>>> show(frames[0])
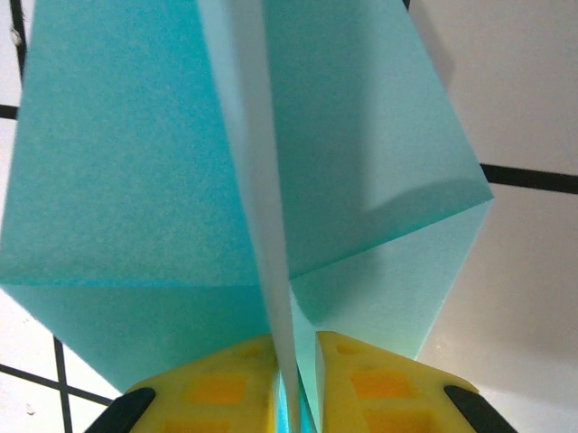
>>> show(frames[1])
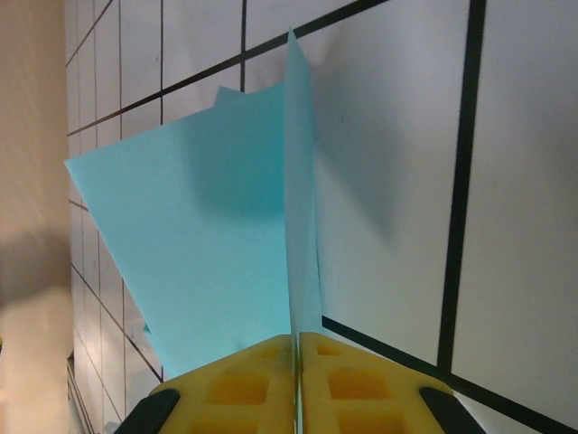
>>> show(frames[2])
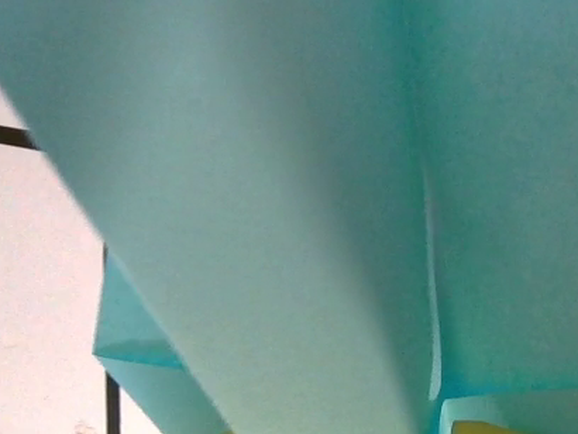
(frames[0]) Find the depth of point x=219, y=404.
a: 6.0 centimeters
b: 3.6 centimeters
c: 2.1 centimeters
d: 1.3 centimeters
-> a
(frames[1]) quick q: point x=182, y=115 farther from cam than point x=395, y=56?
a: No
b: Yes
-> b
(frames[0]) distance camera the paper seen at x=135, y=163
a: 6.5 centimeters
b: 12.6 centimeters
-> a
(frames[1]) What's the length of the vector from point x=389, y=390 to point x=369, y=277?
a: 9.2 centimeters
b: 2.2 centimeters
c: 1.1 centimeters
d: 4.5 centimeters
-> d
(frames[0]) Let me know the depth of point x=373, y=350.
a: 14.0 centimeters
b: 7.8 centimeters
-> b
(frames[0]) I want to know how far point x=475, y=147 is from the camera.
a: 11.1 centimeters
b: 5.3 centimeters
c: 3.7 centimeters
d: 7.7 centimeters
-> d
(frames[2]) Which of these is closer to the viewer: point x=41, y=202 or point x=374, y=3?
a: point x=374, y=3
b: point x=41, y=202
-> a
